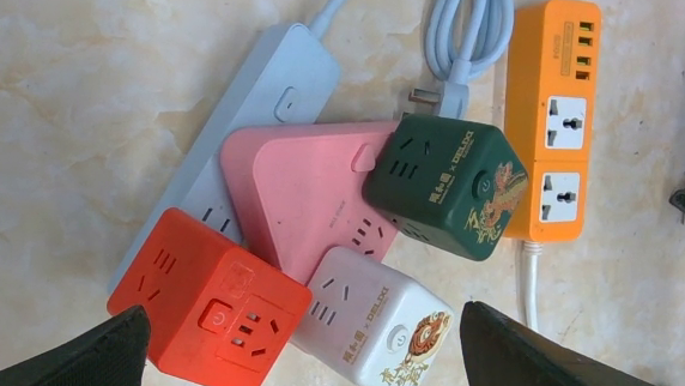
Query: To head to the white plug near (375, 325), should the dark green cube socket near (446, 185) move down or up in the image?
Result: down
Query: Is a rightward move of the white plug near (375, 325) required to bring it in line with the stationary gripper?
Result: No
Query: Is a rightward move of the dark green cube socket near (446, 185) required to bring it in line with the stationary gripper?
Result: No
Query: If the gripper moves 0.9 inches straight forward, do its fingertips overshoot the position level with the white plug near (375, 325)?
Result: No
